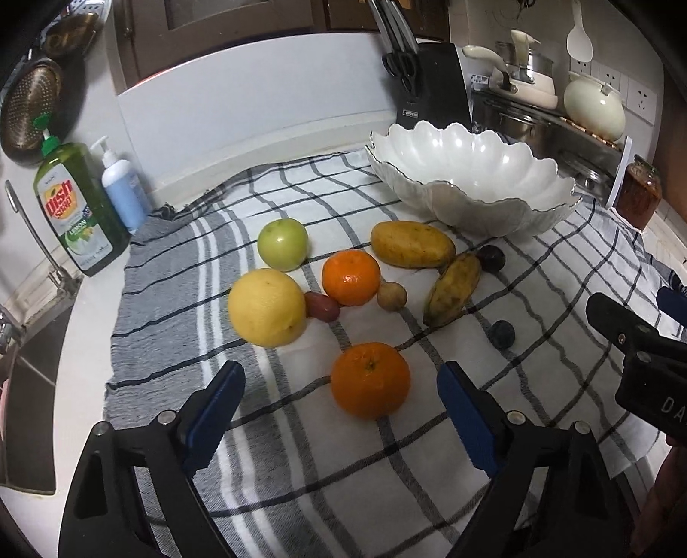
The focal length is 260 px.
Question: I'm curious how wide the orange fruit @ 370,374 is.
1. 0.136 metres
2. 0.046 metres
3. 0.079 metres
4. 0.235 metres
Answer: 2

Question: Which would the camera see as farther away: the orange fruit @ 370,374 or the banana @ 447,299?
1. the banana
2. the orange fruit
Answer: 1

Question: depth from camera for the checked cloth @ 301,477
1. 0.091 metres
2. 0.130 metres
Answer: 2

Question: Based on this photo, what's the distance between the orange fruit @ 370,374 and the banana @ 447,299?
1. 0.154 metres
2. 0.024 metres
3. 0.082 metres
4. 0.044 metres
Answer: 3

